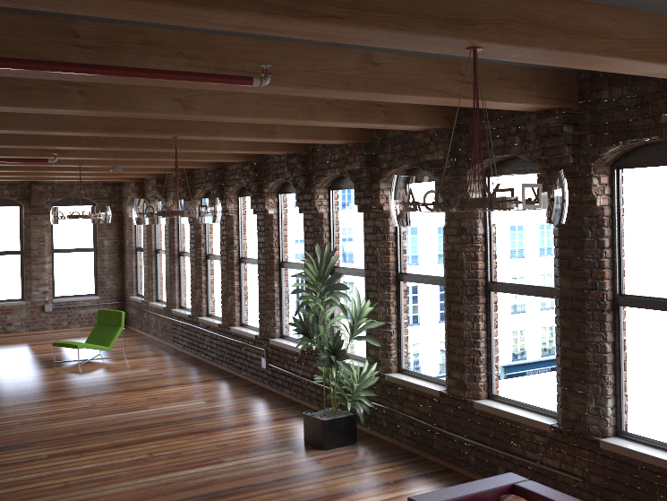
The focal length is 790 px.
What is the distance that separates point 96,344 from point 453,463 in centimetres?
819

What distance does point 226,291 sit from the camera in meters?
12.3

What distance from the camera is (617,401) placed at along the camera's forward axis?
5.84 meters

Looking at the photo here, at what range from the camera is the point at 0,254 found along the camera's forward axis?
55.0ft

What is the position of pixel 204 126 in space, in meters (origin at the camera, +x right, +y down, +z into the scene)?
(-1.21, -1.16, 7.45)

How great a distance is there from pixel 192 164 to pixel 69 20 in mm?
7971

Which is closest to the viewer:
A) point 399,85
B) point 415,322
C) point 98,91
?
point 399,85

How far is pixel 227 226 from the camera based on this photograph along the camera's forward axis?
12.2 metres

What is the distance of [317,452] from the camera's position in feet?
26.4

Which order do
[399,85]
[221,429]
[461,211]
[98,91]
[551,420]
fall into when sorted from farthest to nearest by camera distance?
[221,429] → [551,420] → [98,91] → [399,85] → [461,211]

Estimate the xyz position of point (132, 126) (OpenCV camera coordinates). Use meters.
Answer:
(-1.80, -1.11, 7.13)

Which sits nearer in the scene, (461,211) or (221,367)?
(461,211)

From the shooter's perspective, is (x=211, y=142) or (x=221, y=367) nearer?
(x=211, y=142)

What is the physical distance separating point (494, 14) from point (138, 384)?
926 cm

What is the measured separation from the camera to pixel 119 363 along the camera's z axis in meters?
13.3

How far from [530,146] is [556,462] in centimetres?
249

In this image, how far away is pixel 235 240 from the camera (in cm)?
1221

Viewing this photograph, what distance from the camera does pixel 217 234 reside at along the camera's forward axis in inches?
518

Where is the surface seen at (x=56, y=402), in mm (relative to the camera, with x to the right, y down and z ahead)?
(-3583, 1967, 10565)

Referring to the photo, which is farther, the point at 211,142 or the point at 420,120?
the point at 211,142

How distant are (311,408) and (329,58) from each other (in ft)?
19.6

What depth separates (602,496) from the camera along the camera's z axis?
228 inches

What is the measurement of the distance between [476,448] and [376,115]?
307 centimetres
